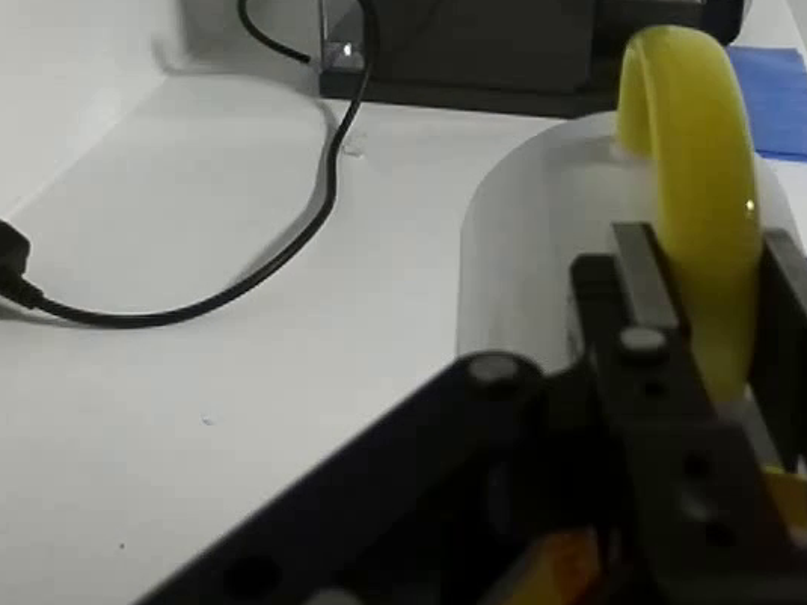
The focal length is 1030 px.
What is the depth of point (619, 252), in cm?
15.8
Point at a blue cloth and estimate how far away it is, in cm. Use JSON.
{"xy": [777, 91], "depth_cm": 91.2}
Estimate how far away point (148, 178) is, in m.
0.727
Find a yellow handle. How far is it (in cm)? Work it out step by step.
Pixel: (684, 116)
Edges: (654, 226), (757, 192)
Span in pixels = √((757 - 654)² + (226 - 192)²) = 108 px
True span ≈ 1.7 cm
Distance = focal length × true span / span in pixels = 1030 × 1.7 / 108 = 16.2 cm
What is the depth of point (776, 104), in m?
0.883
